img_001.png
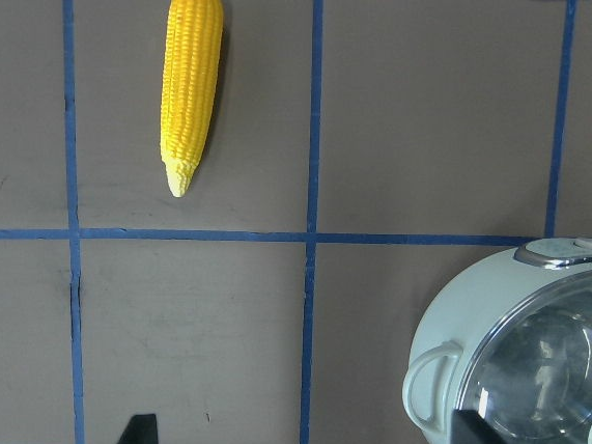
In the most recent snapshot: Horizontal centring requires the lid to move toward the left.
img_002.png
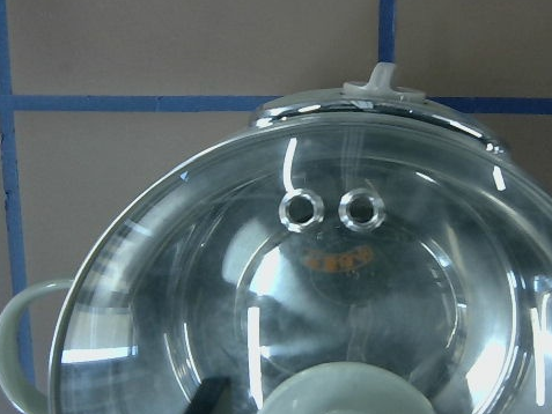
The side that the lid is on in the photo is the right.
